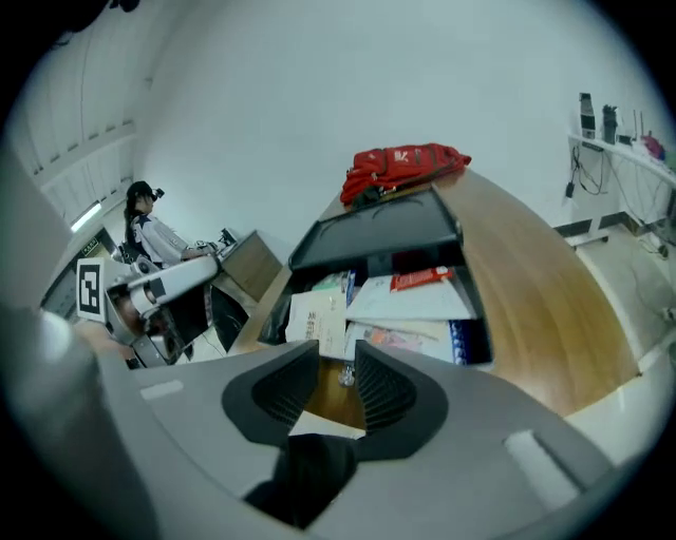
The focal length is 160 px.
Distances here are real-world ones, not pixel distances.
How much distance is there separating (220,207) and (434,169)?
1687mm

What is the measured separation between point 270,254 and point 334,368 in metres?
1.519

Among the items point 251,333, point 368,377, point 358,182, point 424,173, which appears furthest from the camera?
point 358,182

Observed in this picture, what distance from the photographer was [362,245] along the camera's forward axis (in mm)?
215

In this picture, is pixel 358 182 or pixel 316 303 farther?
pixel 358 182

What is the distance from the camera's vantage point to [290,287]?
24.9 cm

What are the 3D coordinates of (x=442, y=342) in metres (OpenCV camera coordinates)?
(0.092, 0.068, 0.121)

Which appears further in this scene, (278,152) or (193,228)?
(193,228)

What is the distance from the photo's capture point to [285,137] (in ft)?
2.540

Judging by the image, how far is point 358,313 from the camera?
17.9cm

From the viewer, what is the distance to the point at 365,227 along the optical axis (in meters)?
0.247

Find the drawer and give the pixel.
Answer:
[481, 339]

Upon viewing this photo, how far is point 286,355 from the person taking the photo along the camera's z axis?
80 mm

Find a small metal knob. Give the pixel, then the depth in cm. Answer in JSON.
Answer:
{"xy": [345, 372], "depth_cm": 15.9}

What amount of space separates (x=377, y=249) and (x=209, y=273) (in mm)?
196

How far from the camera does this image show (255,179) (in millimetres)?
1014

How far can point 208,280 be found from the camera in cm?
14.6

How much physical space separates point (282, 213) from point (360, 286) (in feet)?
3.754

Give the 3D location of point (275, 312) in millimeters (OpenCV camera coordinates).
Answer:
(-94, 68, 223)
